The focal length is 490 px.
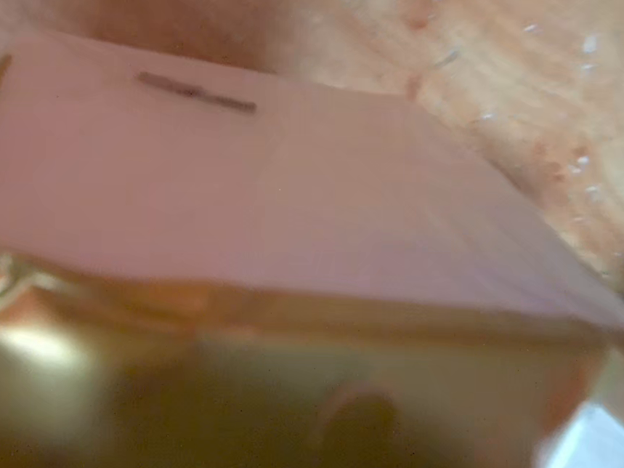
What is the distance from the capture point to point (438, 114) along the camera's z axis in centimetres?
17.7

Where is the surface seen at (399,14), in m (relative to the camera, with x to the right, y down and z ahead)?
(0.025, -0.063, 0.154)

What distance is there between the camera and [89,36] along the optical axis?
0.116m

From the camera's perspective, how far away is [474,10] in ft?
0.541

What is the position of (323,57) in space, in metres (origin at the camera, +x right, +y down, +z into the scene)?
(0.003, -0.050, 0.149)

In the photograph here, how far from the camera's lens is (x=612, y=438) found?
0.232 m

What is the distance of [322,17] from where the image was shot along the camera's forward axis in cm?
14.3

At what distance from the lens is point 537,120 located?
7.72 inches

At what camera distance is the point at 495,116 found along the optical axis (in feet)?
0.614

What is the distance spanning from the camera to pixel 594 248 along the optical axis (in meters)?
0.240

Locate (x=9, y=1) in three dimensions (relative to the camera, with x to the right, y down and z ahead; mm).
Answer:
(-75, -55, 104)

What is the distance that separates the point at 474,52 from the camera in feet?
0.564
